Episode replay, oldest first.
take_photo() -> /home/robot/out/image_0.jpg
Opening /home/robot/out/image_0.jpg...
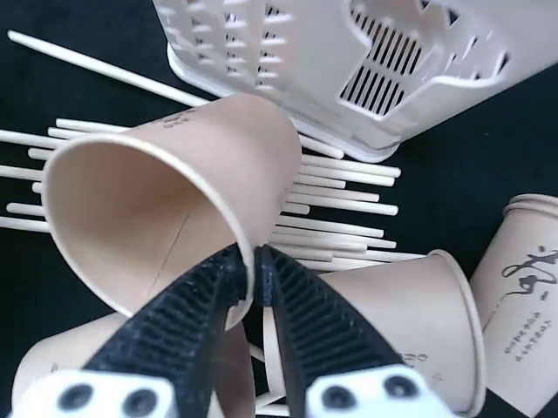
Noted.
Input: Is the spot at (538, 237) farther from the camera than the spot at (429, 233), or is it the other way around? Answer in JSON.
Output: {"value": "spot at (429, 233)"}
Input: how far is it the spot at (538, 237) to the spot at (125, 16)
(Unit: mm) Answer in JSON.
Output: {"value_mm": 243}
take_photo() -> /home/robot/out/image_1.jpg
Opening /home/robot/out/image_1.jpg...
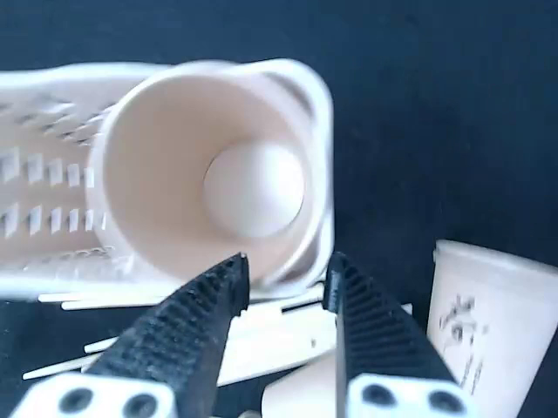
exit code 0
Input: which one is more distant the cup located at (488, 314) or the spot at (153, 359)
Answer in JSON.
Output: {"value": "cup located at (488, 314)"}
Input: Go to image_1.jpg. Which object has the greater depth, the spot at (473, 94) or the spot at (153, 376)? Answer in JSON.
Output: {"value": "spot at (473, 94)"}
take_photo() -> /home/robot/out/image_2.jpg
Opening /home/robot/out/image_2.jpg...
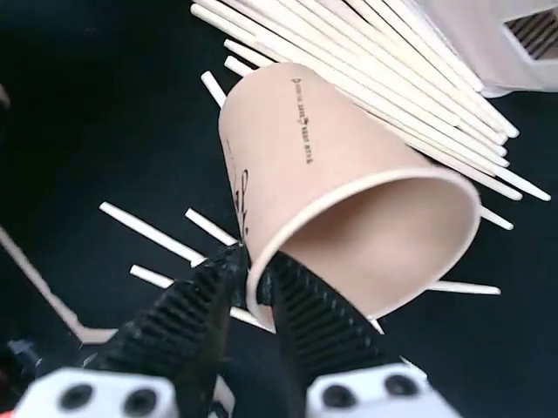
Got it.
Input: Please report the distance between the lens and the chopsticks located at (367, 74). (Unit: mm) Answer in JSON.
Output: {"value_mm": 215}
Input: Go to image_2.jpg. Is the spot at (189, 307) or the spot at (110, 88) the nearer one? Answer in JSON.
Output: {"value": "spot at (189, 307)"}
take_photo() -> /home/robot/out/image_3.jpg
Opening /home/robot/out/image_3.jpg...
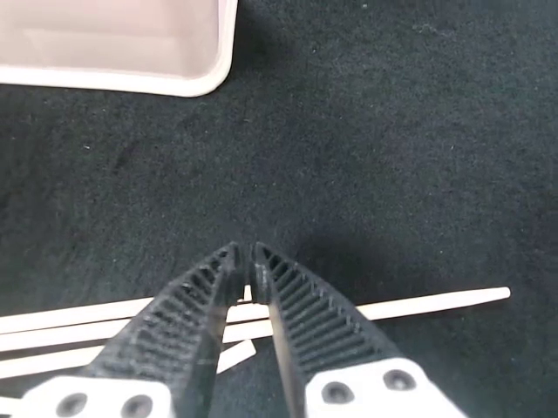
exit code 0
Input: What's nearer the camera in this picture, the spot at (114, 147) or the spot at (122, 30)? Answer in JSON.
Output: {"value": "spot at (122, 30)"}
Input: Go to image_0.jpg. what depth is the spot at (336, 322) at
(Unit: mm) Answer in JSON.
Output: {"value_mm": 96}
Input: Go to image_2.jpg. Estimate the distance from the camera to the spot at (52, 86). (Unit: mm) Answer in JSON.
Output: {"value_mm": 208}
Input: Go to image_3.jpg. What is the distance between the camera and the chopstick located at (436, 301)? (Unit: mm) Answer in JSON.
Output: {"value_mm": 154}
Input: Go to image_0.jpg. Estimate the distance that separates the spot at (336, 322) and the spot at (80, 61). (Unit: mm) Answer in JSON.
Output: {"value_mm": 198}
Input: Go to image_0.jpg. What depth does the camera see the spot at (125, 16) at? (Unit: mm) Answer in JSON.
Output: {"value_mm": 222}
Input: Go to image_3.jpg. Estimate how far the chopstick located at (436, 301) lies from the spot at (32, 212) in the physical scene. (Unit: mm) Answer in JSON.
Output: {"value_mm": 163}
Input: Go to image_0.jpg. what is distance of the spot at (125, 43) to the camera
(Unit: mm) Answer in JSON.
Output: {"value_mm": 221}
